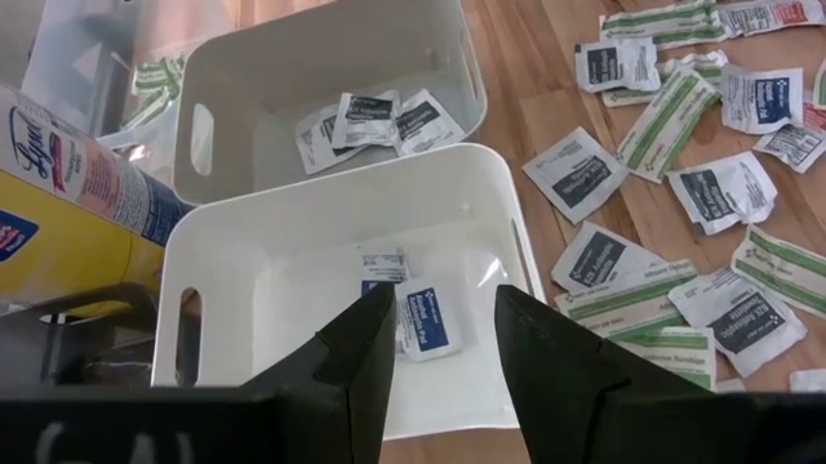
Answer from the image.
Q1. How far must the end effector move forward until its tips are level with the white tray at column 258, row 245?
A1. ~6.5 inches

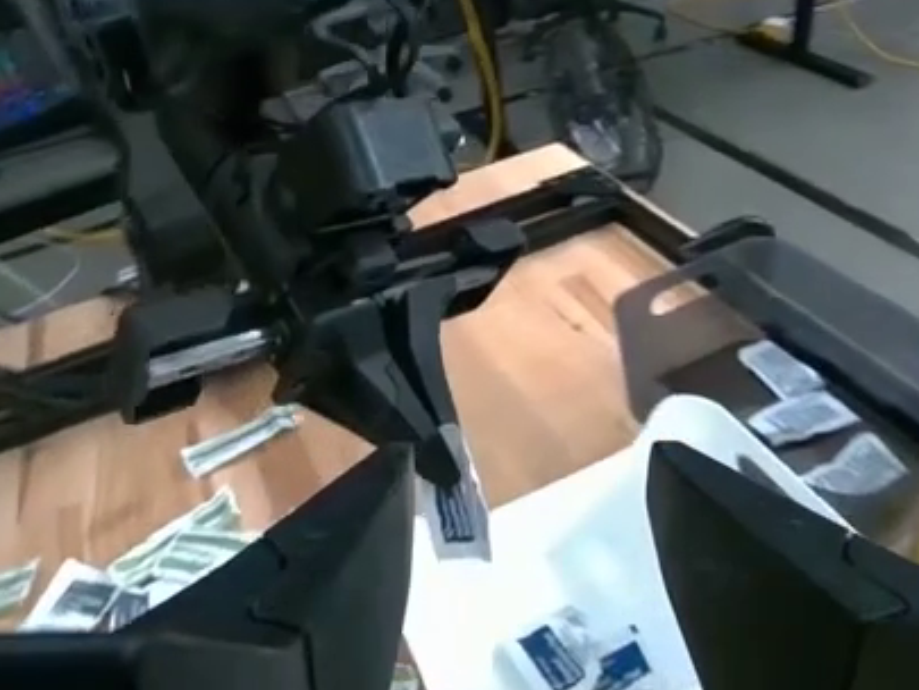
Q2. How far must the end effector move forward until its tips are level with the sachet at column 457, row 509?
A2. ~5.5 inches

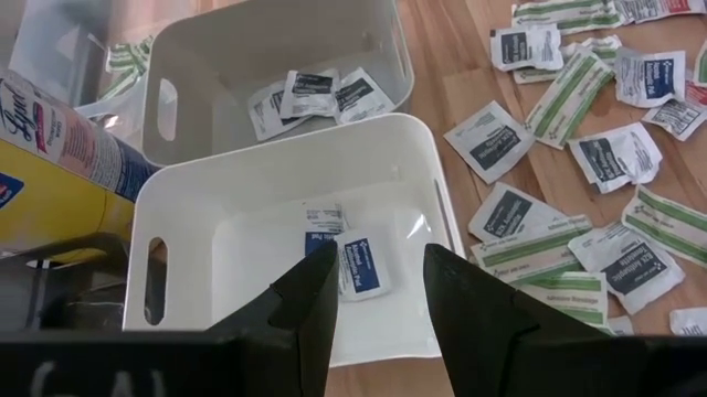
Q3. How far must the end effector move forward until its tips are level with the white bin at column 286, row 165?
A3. ~5.8 inches

